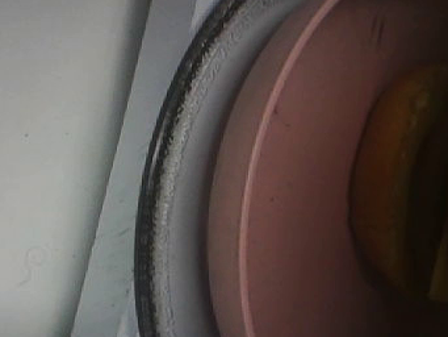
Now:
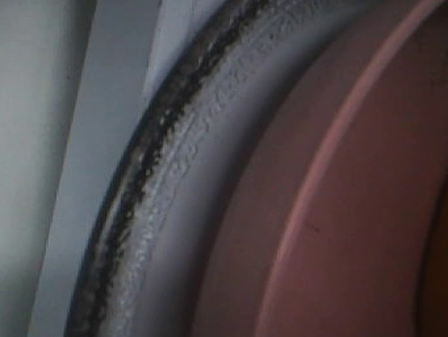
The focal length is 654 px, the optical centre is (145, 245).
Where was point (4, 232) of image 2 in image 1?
[90, 129]
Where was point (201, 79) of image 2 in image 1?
[224, 24]
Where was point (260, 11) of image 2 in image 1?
out of view
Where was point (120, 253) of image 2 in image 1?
[180, 118]
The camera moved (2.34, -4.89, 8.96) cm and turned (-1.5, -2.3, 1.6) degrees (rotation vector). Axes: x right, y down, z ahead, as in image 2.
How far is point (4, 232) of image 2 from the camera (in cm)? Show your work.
In image 1: (90, 129)
Lens distortion: small
With the camera's turn undone = (90, 129) rotated by (1.5, 2.3, -1.6) degrees = (113, 113)
Shift in y = 113 − 232 = -119 px
Pixels from centre = 113 − 245 = -132 px
Depth = (focal length × move down − pixels from centre × move ahead) ÷ shift = (654 × (-4.89) − (-132) × 8.96) ÷ (-119) = (-3198.06 − (-1182.72)) ÷ (-119) = -2015.34 ÷ (-119) = 16.9 cm
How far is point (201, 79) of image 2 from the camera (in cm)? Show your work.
In image 1: (224, 24)
Lens distortion: small
With the camera's turn undone = (224, 24) rotated by (1.5, 2.3, -1.6) degrees = (245, 1)
Shift in y = 1 − 79 = -78 px
Pixels from centre = 1 − 245 = -244 px
Depth = (focal length × move down − pixels from centre × move ahead) ÷ shift = (654 × (-4.89) − (-244) × 8.96) ÷ (-78) = (-3198.06 − (-2186.24)) ÷ (-78) = -1011.82 ÷ (-78) = 13.0 cm
